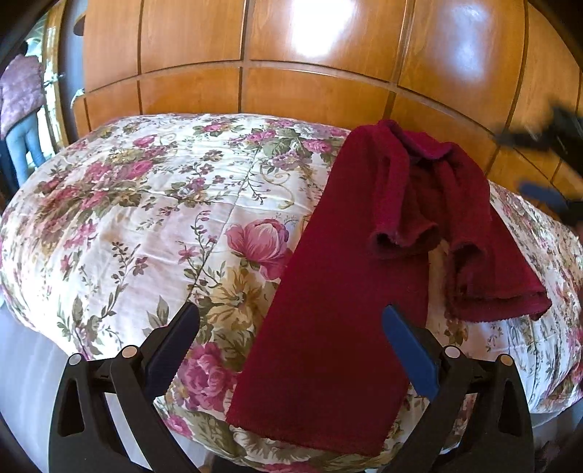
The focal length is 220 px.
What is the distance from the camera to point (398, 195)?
0.155m

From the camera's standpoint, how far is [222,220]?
20.5 cm

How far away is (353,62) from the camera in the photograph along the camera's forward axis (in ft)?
1.305

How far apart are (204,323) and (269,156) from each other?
0.860ft

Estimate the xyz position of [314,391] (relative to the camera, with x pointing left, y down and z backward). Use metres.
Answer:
(-0.013, 0.083, -0.105)

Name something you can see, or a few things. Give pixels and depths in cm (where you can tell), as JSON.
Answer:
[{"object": "dark red knit garment", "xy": [349, 291], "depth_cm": 15.3}, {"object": "floral bedspread", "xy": [146, 218], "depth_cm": 19.3}, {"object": "pale floor", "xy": [28, 363]}, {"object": "glossy wooden panelled wall", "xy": [292, 72], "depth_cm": 44.5}]

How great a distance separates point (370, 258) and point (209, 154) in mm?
276

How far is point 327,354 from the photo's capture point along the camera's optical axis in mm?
120

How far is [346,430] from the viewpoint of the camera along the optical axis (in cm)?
8.8

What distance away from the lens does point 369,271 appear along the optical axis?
0.165 metres

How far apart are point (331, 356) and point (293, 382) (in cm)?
2.8

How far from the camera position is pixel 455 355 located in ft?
0.193

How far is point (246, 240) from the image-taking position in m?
0.189

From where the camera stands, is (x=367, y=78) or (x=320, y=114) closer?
(x=367, y=78)

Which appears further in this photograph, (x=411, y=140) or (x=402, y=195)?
(x=411, y=140)

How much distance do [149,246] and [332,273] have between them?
157 mm

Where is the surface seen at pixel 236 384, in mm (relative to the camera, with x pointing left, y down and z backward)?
(33, 85, -111)

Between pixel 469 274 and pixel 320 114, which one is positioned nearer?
pixel 469 274
